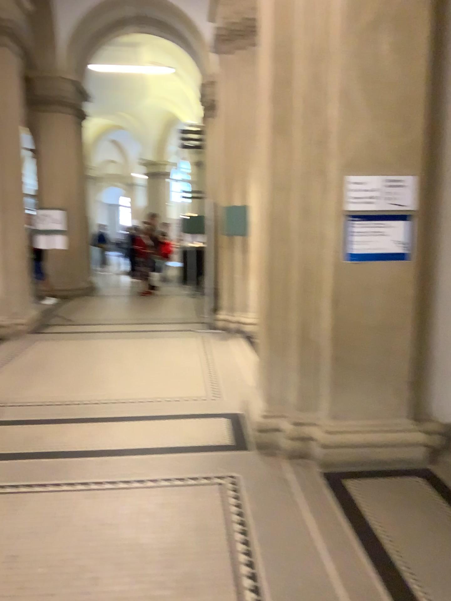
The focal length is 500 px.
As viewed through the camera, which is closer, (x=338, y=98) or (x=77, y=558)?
(x=77, y=558)

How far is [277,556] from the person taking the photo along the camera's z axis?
7.59 ft

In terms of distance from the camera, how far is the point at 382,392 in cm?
321

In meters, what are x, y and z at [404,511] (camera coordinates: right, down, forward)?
(0.95, 1.14, 2.67)

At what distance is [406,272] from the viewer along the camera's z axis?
3.11 m

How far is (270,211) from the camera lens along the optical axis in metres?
3.34

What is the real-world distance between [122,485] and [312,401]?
1304 millimetres

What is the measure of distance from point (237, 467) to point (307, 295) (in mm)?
1183

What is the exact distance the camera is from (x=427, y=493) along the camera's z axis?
2.87 metres

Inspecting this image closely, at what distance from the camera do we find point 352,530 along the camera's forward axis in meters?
2.50

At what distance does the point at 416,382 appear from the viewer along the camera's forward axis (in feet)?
10.9

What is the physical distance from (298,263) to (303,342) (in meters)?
0.53

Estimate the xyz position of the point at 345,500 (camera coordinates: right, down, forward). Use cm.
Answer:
(66, 112, 279)

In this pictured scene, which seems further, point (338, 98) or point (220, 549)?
point (338, 98)

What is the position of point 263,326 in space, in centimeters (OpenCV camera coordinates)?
(26, 19, 349)

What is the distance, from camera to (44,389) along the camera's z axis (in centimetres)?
455

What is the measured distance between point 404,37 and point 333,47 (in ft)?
1.33

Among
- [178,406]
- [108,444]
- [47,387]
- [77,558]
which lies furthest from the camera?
[47,387]

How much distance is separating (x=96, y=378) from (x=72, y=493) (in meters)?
2.03

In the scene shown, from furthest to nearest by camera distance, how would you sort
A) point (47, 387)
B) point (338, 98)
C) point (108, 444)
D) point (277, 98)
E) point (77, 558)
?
point (47, 387), point (108, 444), point (277, 98), point (338, 98), point (77, 558)

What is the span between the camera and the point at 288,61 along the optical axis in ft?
10.3

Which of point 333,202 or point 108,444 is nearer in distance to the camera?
point 333,202

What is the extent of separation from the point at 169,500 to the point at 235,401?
1.66 meters
